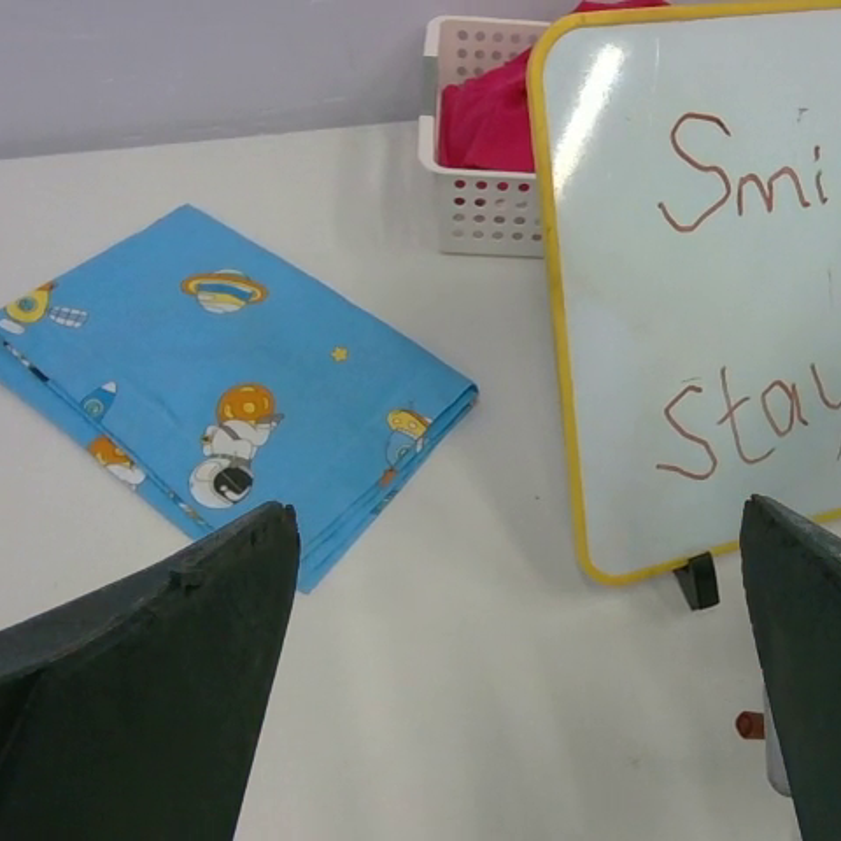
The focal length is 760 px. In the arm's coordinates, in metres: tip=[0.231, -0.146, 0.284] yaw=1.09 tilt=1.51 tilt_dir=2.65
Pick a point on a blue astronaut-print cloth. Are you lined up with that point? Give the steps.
Blue astronaut-print cloth: pixel (239, 393)
Spot straight below the gripper: (473, 791)
Gap right in the picture ~ -0.156 m
Gap up in the picture ~ 0.229 m
Picture right, in the arm's axes = (cos(yaw), sin(yaw)) = (cos(1.09), sin(1.09)) = (0.462, 0.887)
Picture up, in the arm's axes = (-sin(yaw), cos(yaw)) = (-0.887, 0.462)
Move = gap right * picture right + gap up * picture up = -0.156 * (0.462, 0.887) + 0.229 * (-0.887, 0.462) = (-0.275, -0.033) m
Goal = tip + move = (0.231, -0.146) + (-0.275, -0.033) = (-0.044, -0.179) m
Length of the move = sqrt((-0.275)**2 + (-0.033)**2) = 0.277 m
Lined up (within 0.02 m)? 0.277 >= 0.02, so no
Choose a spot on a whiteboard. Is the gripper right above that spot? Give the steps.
Whiteboard: pixel (817, 162)
Spot straight below the gripper: (473, 791)
Gap right in the picture ~ 0.156 m
Gap up in the picture ~ 0.250 m
Picture right, in the arm's axes = (cos(yaw), sin(yaw)) = (cos(1.09), sin(1.09)) = (0.462, 0.887)
Picture up, in the arm's axes = (-sin(yaw), cos(yaw)) = (-0.887, 0.462)
Move = gap right * picture right + gap up * picture up = 0.156 * (0.462, 0.887) + 0.250 * (-0.887, 0.462) = (-0.150, 0.254) m
Goal = tip + move = (0.231, -0.146) + (-0.150, 0.254) = (0.081, 0.108) m
Length of the move = sqrt((-0.150)**2 + 0.254**2) = 0.295 m
Lined up (within 0.02 m)? 0.295 >= 0.02, so no
